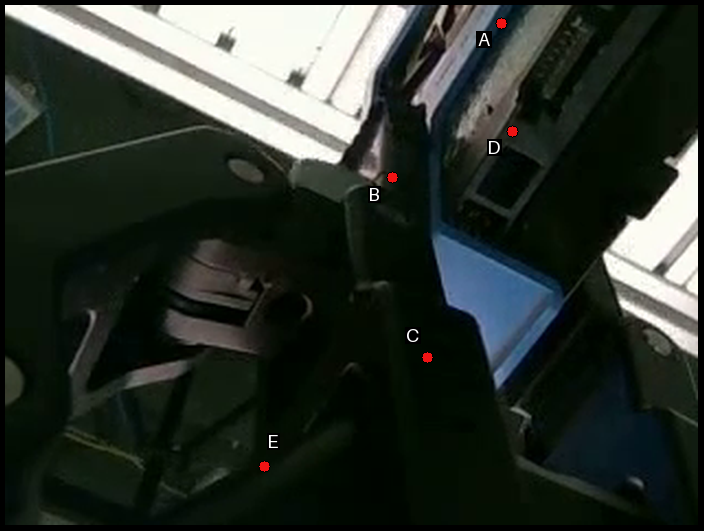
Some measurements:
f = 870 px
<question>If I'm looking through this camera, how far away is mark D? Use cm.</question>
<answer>11.1 cm</answer>
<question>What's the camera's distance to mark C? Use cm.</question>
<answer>8.7 cm</answer>
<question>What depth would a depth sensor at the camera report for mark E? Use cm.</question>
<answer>7.9 cm</answer>
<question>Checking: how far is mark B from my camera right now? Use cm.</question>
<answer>12.5 cm</answer>
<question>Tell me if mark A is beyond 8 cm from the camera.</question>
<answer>yes</answer>
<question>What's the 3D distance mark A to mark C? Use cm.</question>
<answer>6.6 cm</answer>
